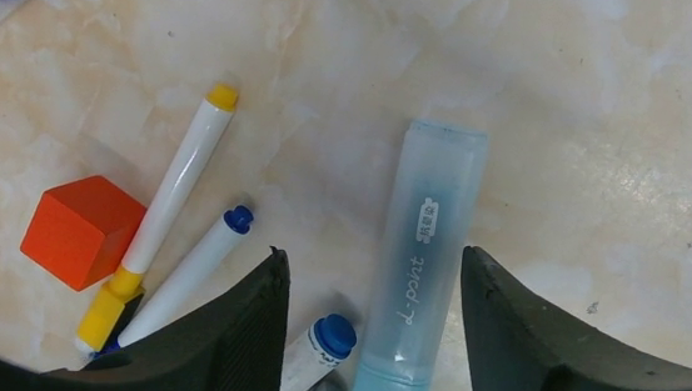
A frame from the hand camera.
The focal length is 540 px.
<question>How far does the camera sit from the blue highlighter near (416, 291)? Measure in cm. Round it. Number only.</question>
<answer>16</answer>
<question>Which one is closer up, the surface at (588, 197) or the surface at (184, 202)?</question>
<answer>surface at (588, 197)</answer>
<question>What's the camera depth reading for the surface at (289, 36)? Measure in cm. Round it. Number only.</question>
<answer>17</answer>
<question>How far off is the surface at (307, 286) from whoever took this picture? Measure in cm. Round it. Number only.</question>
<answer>18</answer>
